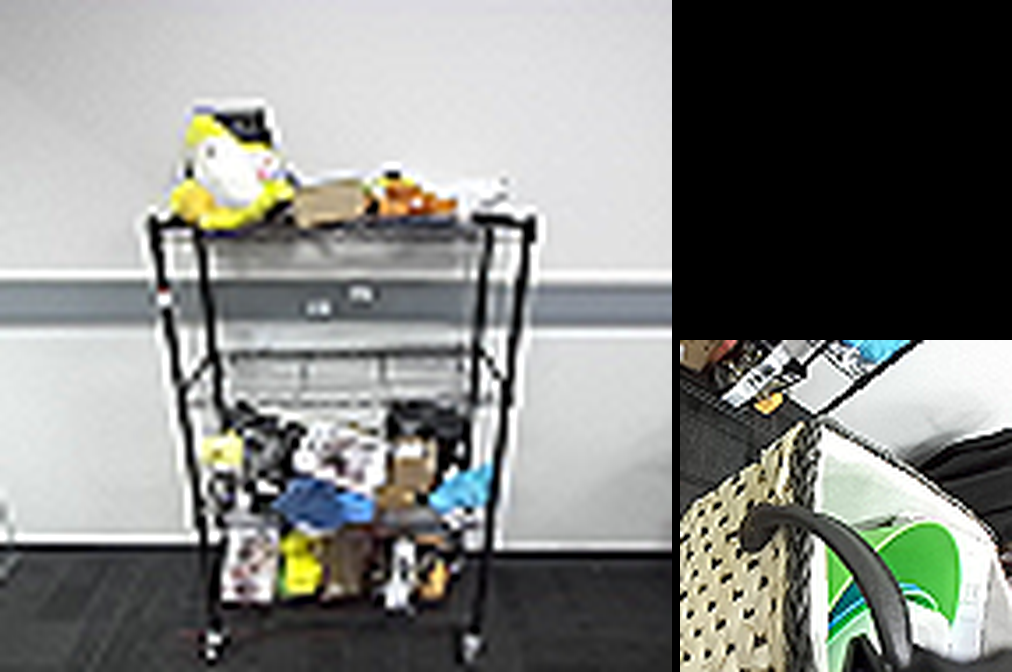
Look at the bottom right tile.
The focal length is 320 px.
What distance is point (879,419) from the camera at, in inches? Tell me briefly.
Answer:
The estimated depth of point (879,419) from the camera is 71.6 in.
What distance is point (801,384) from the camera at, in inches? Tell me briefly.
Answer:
The estimated depth of point (801,384) from the camera is 61.8 in.
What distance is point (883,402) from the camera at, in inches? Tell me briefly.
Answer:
The estimated depth of point (883,402) from the camera is 67.2 in.
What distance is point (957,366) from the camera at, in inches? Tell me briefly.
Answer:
The estimated depth of point (957,366) from the camera is 61.1 in.
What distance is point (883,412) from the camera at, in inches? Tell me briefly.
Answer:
The estimated depth of point (883,412) from the camera is 69.8 in.
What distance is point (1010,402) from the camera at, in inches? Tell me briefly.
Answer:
The estimated depth of point (1010,402) from the camera is 70.0 in.
